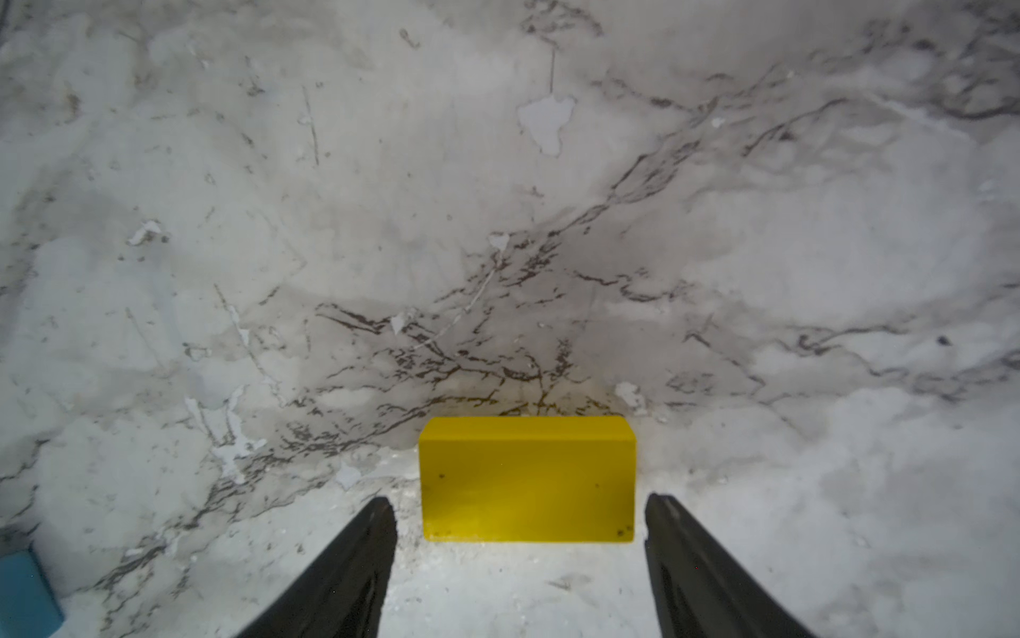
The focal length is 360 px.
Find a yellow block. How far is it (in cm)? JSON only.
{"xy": [518, 477], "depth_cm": 9.4}
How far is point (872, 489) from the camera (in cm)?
11.1
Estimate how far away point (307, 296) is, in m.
0.111
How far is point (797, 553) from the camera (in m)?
0.115
